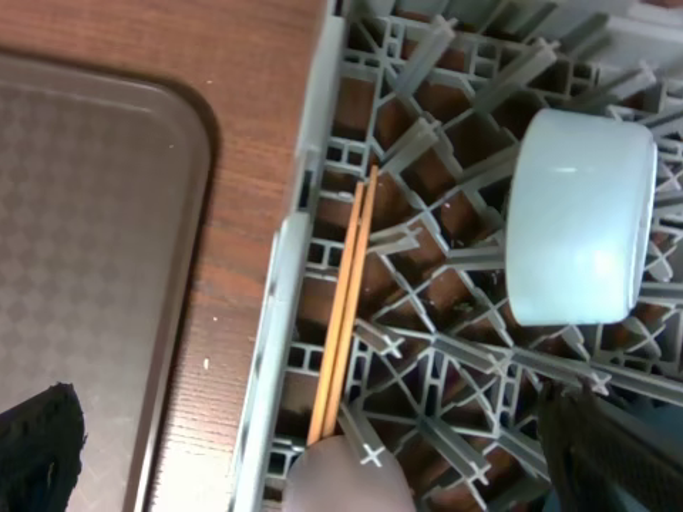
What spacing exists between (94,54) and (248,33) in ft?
0.345

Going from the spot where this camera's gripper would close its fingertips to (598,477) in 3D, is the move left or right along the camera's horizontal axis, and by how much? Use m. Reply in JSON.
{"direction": "right", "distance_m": 0.053}

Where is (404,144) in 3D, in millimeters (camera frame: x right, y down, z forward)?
(33, -60, 251)

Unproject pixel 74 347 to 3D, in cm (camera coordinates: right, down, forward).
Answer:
(-17.3, 6.0, 28.4)

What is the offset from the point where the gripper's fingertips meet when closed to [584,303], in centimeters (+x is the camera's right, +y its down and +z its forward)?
(12.2, -1.2, 13.2)

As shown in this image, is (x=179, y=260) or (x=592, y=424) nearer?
(x=592, y=424)

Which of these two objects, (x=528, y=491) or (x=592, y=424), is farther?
(x=528, y=491)

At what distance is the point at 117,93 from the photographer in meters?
0.293

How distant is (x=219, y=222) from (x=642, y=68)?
252mm

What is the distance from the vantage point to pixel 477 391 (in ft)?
0.971

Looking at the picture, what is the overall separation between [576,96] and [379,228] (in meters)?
0.162

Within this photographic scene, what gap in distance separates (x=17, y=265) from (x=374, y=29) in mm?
281

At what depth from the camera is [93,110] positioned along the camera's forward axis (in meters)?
0.292

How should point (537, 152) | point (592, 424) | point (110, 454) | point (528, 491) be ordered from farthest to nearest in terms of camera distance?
1. point (528, 491)
2. point (110, 454)
3. point (537, 152)
4. point (592, 424)

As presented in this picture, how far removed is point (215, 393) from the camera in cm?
29.9

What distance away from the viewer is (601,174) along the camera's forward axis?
0.212 metres

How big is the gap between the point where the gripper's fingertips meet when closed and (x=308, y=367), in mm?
200

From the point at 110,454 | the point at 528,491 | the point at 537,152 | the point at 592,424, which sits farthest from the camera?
the point at 528,491

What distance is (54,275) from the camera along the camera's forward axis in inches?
11.21

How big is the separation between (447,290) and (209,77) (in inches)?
8.49

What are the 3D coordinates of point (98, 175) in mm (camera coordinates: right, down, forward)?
(-161, -53, 291)

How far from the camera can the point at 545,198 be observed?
0.705 feet

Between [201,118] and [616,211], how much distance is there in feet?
0.803

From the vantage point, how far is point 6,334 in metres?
0.279

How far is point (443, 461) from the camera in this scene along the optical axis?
31.1cm

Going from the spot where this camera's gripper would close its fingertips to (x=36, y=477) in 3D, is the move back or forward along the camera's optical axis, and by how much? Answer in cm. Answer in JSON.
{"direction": "back", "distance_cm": 1.7}
